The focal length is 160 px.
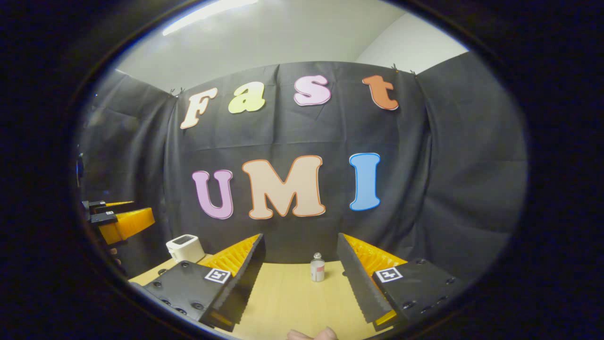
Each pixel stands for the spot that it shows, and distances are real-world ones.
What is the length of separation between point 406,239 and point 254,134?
109.6 centimetres

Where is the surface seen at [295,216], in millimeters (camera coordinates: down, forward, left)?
(227, 681, 33)

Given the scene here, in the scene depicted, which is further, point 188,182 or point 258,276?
point 188,182

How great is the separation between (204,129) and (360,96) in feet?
2.97

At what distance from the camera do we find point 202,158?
0.68 meters

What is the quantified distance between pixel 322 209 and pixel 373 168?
1.095 ft

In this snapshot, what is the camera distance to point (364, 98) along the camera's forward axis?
701 millimetres

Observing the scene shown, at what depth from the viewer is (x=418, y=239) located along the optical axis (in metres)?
0.63

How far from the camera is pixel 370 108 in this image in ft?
2.29

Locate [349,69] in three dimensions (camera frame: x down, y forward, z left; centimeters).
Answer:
(-76.1, 72.1, -30.3)

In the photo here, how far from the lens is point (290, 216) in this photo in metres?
0.68

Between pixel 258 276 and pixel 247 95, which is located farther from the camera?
pixel 247 95

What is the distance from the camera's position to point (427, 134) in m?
0.69

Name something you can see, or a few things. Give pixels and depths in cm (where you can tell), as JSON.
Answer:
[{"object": "bare wooden table", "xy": [288, 302]}, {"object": "white toaster", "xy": [185, 247], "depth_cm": 49.6}, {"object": "small bottle", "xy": [317, 267], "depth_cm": 49.9}]

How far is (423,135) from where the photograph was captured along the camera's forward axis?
68.9 centimetres

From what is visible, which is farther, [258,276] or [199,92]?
[199,92]

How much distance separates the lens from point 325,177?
0.68 m

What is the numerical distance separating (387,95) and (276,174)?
844 millimetres
